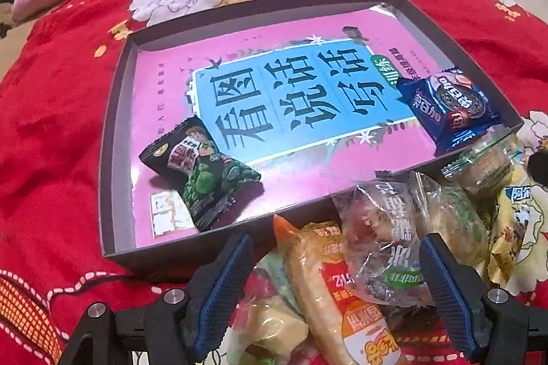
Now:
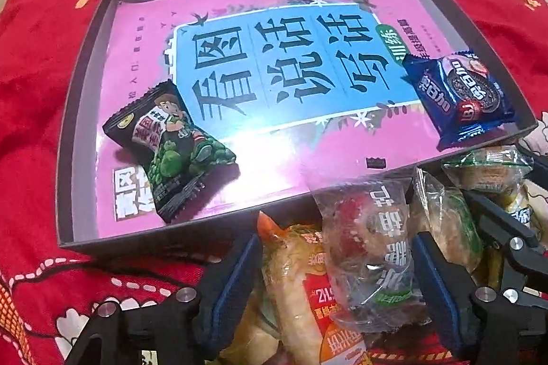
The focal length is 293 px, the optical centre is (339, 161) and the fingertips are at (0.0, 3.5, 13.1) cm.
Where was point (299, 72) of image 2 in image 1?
[307, 102]
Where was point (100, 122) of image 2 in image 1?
[135, 154]
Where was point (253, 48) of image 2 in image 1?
[265, 85]
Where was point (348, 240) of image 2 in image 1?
[359, 224]
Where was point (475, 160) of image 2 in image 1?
[468, 158]
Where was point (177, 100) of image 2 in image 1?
[204, 131]
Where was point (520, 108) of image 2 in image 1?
[505, 110]
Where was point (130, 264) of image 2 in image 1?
[168, 274]
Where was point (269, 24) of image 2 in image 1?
[276, 64]
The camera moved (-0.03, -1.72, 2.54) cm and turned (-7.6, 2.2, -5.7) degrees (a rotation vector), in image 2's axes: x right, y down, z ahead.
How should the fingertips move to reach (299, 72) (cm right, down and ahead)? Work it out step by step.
Same point in image 1: (307, 102)
Lens distortion: too large to triangulate
Estimated depth: about 18.7 cm
Right of the camera: about -2.7 cm
Down from the camera: about -5.9 cm
From the fingertips = (right, down, depth) - fingertips = (-2.7, -5.9, 18.7) - (0.0, 3.5, 13.1) = (-2.7, -9.4, 5.6) cm
Between the fingers? no
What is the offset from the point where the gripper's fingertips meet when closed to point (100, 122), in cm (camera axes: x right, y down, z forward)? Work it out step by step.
Same point in image 1: (135, 154)
Lens distortion: too large to triangulate
Estimated depth: about 14.2 cm
Right of the camera: about -15.5 cm
Down from the camera: about -2.5 cm
From the fingertips = (right, down, depth) - fingertips = (-15.5, -2.5, 14.2) - (0.0, 3.5, 13.1) = (-15.5, -6.0, 1.1) cm
Between the fingers? no
